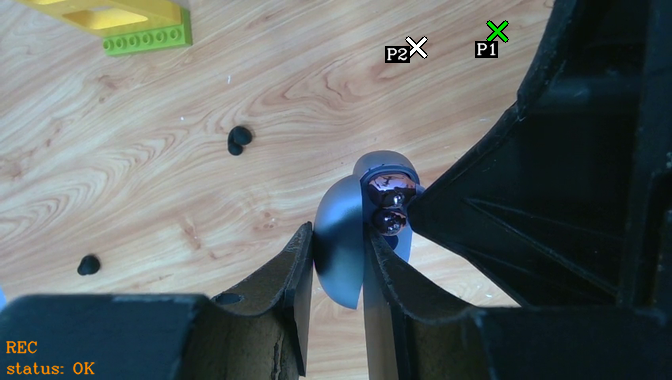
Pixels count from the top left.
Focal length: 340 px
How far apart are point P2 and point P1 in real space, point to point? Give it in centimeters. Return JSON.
{"value_cm": 5.8}
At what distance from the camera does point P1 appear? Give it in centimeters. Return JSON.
{"value_cm": 24.8}
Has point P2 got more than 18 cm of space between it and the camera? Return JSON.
{"value": true}
